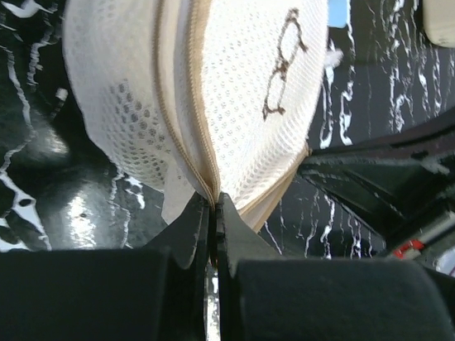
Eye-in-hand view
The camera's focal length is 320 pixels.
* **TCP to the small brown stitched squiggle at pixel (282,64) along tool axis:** 0.062 metres
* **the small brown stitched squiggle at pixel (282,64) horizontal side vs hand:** Right
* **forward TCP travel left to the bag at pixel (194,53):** 0.029 metres
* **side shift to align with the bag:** Left by 0.008 metres
